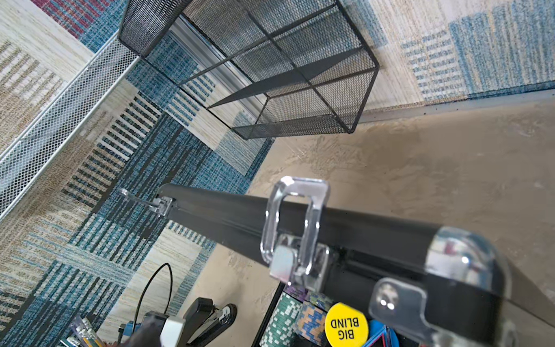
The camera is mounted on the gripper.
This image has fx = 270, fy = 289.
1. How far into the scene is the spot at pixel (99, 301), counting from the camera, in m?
Roughly 0.609m from the viewpoint.
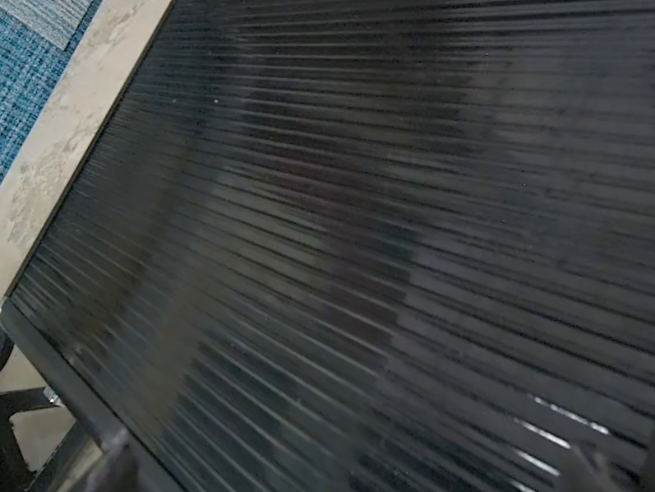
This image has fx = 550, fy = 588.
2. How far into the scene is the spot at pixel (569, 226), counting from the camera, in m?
Roughly 0.128m from the viewpoint.
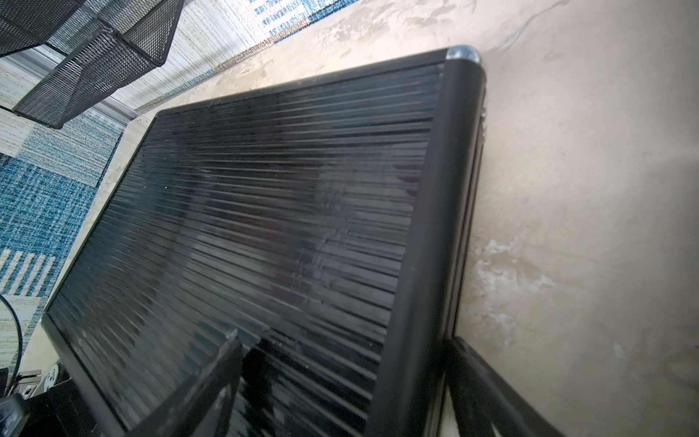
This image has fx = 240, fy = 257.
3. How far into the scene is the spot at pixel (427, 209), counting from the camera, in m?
Roughly 0.094m from the viewpoint.
